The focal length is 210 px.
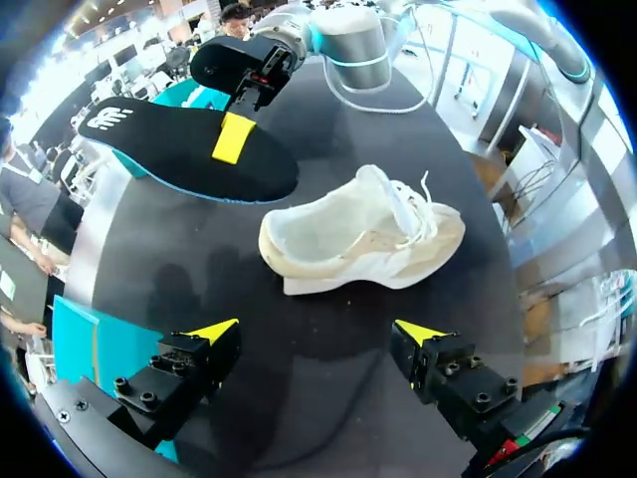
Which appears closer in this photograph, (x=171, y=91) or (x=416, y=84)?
(x=171, y=91)

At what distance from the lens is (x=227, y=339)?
84 mm

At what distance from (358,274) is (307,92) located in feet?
1.963

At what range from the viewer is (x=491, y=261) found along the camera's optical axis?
28.3cm

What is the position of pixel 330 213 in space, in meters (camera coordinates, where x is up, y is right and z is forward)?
(0.034, 0.016, 0.237)

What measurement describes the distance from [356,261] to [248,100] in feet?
0.658

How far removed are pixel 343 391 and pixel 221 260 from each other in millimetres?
270

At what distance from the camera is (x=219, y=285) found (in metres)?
0.300

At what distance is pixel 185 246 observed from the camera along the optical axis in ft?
1.094

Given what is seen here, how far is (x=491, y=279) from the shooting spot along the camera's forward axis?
27.0 cm

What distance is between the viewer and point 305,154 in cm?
40.5

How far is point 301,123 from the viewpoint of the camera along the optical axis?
45.7 cm

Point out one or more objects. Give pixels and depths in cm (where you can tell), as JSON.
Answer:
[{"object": "shoe", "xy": [357, 239]}, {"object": "tabletop", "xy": [329, 399], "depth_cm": 22.4}]

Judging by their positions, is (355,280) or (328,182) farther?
(328,182)

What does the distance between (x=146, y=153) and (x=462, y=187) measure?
1.642ft

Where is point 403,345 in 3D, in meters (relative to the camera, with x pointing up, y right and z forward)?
(-0.050, 0.043, 0.089)

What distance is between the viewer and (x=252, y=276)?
0.304 meters

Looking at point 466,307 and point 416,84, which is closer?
point 466,307
